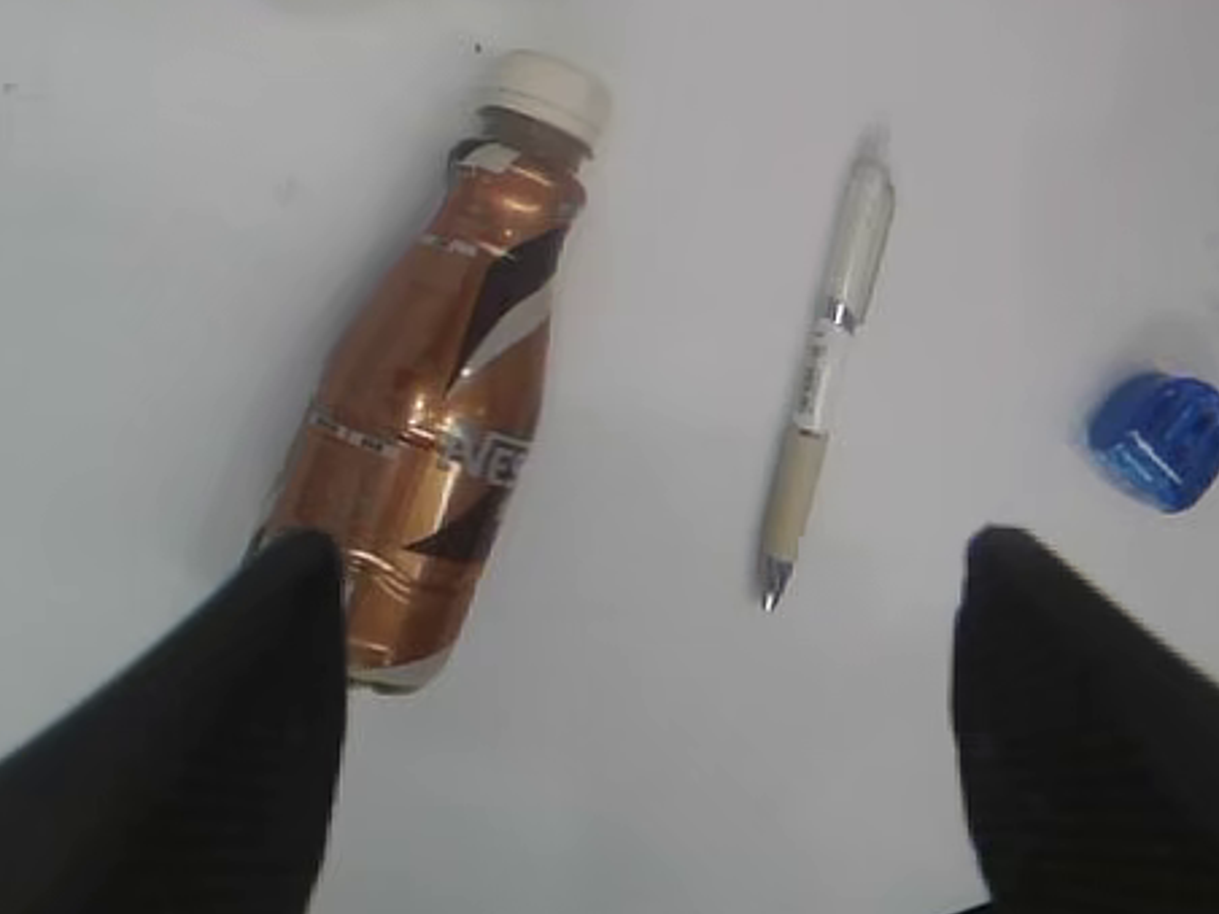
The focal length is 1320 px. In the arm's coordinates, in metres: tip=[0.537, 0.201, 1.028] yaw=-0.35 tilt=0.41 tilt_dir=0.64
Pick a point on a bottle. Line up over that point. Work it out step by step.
Bottle: pixel (419, 430)
Where the gripper would land: (444, 380)
Error right in the picture: about -0.006 m
Error up in the picture: about -0.011 m
Picture right, in the arm's axes = (cos(yaw), sin(yaw)) = (cos(-0.35), sin(-0.35)) = (0.939, -0.343)
Picture up, in the arm's axes = (-sin(yaw), cos(yaw)) = (0.343, 0.939)
Move = error right * picture right + error up * picture up = -0.006 * (0.939, -0.343) + (-0.011) * (0.343, 0.939) = (-0.009, -0.008) m
Goal = tip + move = (0.537, 0.201) + (-0.009, -0.008) = (0.528, 0.193) m
Distance to move = sqrt((-0.009)^2 + (-0.008)^2) = 0.012 m
Lined up before the move (within 0.02 m)? 0.012 < 0.02, so yes
